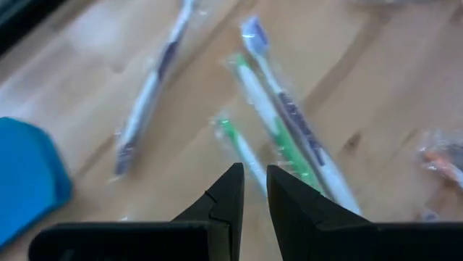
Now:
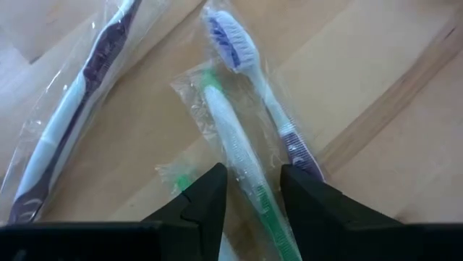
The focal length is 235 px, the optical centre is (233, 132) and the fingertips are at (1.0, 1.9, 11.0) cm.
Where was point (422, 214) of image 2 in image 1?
[368, 133]
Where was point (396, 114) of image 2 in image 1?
[344, 76]
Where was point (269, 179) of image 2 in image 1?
[280, 115]
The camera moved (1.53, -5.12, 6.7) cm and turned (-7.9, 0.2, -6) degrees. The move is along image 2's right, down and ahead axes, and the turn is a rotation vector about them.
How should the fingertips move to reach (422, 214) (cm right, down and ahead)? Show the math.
Same point in image 1: (368, 133)
Lens distortion: small
Without the rotation = (368, 133) rotated by (7.9, -0.2, 6) degrees = (368, 115)
Disparity in y = 115 - 214 = -99 px
Pixels from centre = 115 - 132 = -17 px
Depth = (focal length * move down - pixels from centre * move ahead) / disparity = (235 * (-5.12) - (-17) * 6.7) / (-99) = (-1203.2 - (-113.9)) / (-99) = -1089.3 / (-99) = 11.0 cm
Right of the camera ≈ 9.0 cm
Down from the camera ≈ 3.9 cm
From the fingertips = (right, down, depth) - fingertips = (9.0, 3.9, 11.0) - (1.0, 1.9, 11.0) = (8.0, 2.0, 0.0) cm
Between the fingers? no
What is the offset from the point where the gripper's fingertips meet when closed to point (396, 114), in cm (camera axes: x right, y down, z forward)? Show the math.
Same point in image 1: (344, 76)
Lens distortion: small
Without the rotation = (344, 76) rotated by (7.9, -0.2, 6) degrees = (355, 53)
Disparity in y = 53 - 114 = -61 px
Pixels from centre = 53 - 132 = -79 px
Depth = (focal length * move down - pixels from centre * move ahead) / disparity = (235 * (-5.12) - (-79) * 6.7) / (-61) = (-1203.2 - (-529.3)) / (-61) = -673.9 / (-61) = 11.0 cm
Right of the camera = (x - centre x) * depth / focal length = (396 - 233) * 11.0 / 235 = 7.6 cm
Down from the camera = (y - centre y) * depth / focal length = (114 - 132) * 11.0 / 235 = -0.8 cm
From the fingertips = (right, down, depth) - fingertips = (7.6, -0.8, 11.0) - (1.0, 1.9, 11.0) = (6.6, -2.7, 0.0) cm
Between the fingers? no
